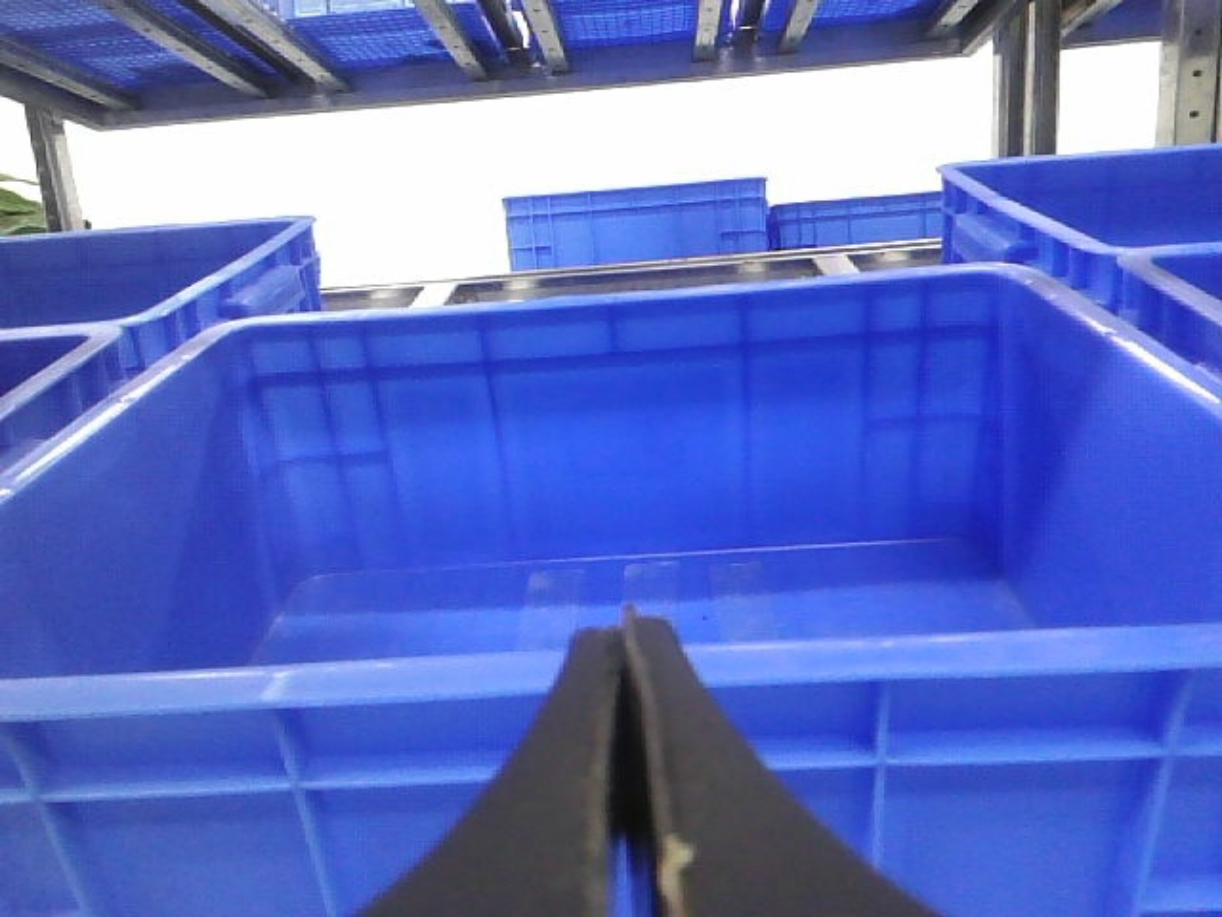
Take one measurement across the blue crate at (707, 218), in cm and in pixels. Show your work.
Actual size ≈ 42.7 cm
Opposite edges: (509, 235), (765, 214)
Apparent size = √((765 − 509)² + (235 − 214)²) = 257 px
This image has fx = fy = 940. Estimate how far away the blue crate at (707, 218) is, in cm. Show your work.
Depth = focal length × actual size / apparent size = 940 × 42.7 / 257 = 156.2 cm
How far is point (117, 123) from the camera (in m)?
2.172
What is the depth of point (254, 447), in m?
0.521
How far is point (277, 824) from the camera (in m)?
0.235
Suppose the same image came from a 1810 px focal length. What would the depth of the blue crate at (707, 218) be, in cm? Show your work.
Depth = focal length × actual size / apparent size = 1810 × 42.7 / 257 = 300.7 cm
